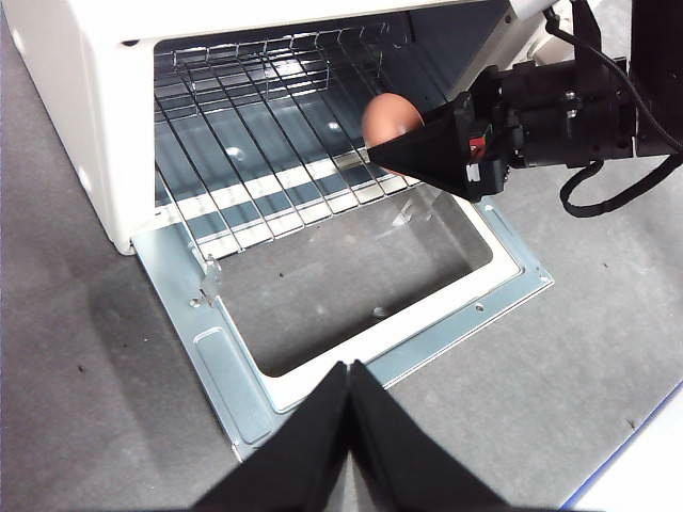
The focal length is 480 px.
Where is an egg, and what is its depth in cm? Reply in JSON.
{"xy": [387, 115], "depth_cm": 35.2}
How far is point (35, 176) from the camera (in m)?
0.35
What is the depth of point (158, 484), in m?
0.29
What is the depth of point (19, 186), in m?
0.34
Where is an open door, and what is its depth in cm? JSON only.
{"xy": [244, 404], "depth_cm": 30.8}
